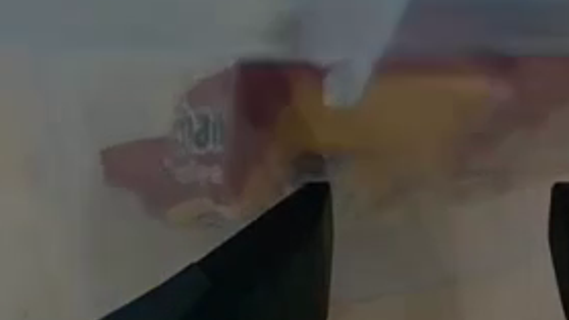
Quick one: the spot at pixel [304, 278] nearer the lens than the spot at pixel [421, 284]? Yes
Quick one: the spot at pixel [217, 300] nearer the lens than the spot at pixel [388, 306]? Yes
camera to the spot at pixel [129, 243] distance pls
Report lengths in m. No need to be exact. 0.20 m
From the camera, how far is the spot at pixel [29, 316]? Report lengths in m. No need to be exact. 0.18 m
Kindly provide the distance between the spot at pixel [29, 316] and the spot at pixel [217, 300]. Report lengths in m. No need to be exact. 0.13 m
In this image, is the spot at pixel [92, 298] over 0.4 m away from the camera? No
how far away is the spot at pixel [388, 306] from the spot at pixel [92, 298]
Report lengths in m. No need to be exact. 0.08 m
